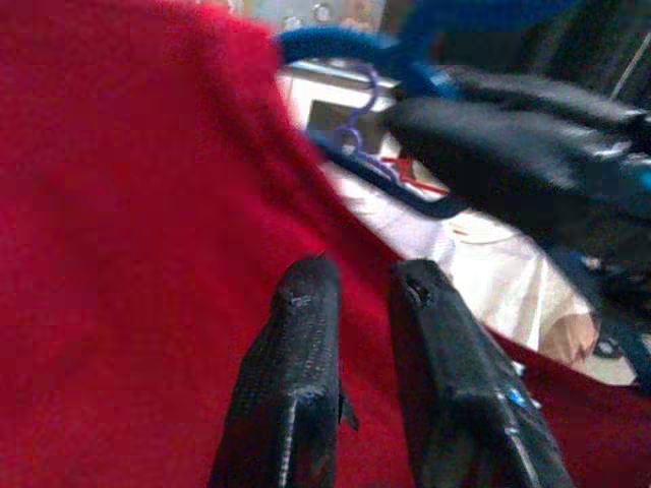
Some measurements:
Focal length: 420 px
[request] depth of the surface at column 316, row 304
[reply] about 7.2 cm
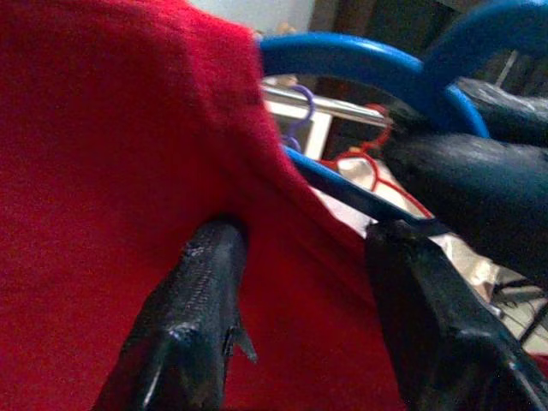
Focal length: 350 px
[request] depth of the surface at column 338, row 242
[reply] about 9.1 cm
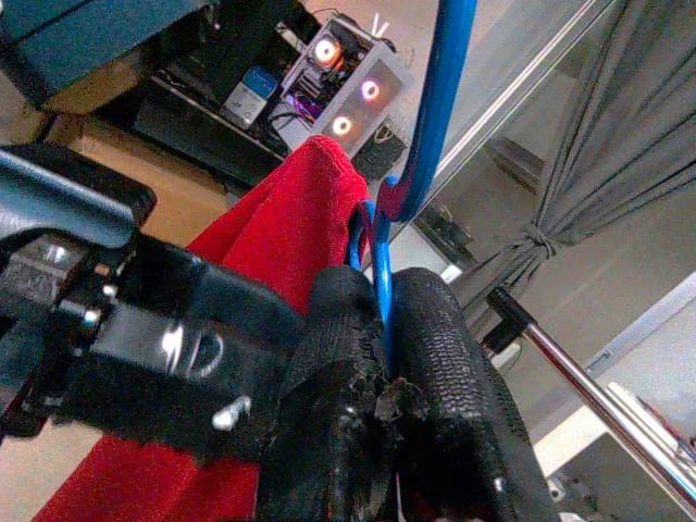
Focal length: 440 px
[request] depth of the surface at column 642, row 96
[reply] about 111.4 cm
